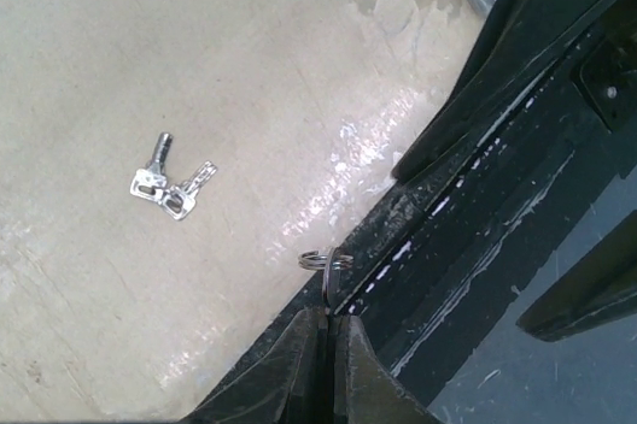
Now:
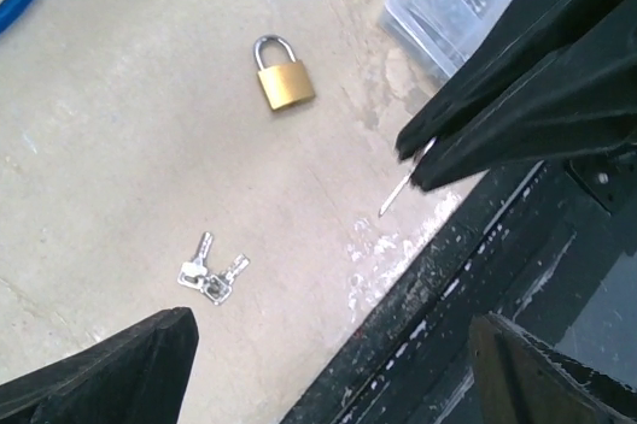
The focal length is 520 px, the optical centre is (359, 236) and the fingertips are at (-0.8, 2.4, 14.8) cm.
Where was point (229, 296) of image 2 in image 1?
[192, 211]
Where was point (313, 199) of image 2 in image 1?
[294, 97]
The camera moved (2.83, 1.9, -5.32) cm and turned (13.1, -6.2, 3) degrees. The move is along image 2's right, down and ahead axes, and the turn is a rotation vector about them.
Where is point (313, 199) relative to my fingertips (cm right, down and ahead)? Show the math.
Match in image 1: (294, 97)
Lens distortion: small
With the camera's turn undone = (294, 97) rotated by (-13.1, 6.2, -3) degrees = (348, 222)
Parallax in x = 348 - 313 = 35 px
Pixels from centre = 348 - 359 = -11 px
Depth = (focal length * move right - pixels from centre * move ahead) / parallax = (520 * 2.83 - (-11) * (-5.32)) / 35 = (1471.6 - 58.52) / 35 = 1413.08 / 35 = 40.4 cm
Right of the camera = (x - centre x) * depth / focal length = (313 - 359) * 40.4 / 520 = -3.6 cm
Down from the camera = (y - centre y) * depth / focal length = (199 - 236) * 40.4 / 520 = -2.9 cm
From the fingertips = (right, down, depth) - fingertips = (-3.6, -2.9, 40.4) - (-0.8, 2.4, 14.8) = (-2.8, -5.3, 25.6) cm
Would the fingertips close on that exact spot? no
